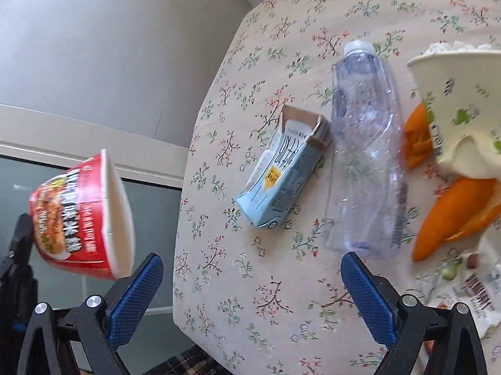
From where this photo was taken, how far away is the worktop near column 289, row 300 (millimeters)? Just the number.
207
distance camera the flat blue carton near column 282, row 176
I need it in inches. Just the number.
7.8
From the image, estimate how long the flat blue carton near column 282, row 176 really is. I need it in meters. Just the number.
0.120
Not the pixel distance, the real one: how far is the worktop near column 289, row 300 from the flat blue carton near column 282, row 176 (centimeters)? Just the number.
12.8
